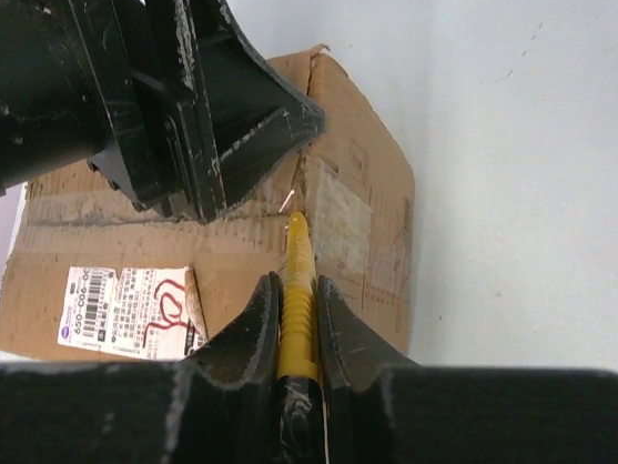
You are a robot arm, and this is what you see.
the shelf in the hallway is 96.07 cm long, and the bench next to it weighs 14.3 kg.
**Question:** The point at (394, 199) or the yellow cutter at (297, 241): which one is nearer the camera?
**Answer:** The yellow cutter at (297, 241).

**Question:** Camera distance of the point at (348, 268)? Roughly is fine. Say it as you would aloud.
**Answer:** Twenty-five centimetres.

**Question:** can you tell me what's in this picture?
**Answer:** a black gripper is holding a yellow tool against a taped brown cardboard box on a white surface, with another black gripper-like part at the upper left.

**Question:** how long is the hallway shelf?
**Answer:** 96.07 cm long

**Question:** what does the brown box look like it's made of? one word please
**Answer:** cardboard

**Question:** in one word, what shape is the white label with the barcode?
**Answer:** rectangular

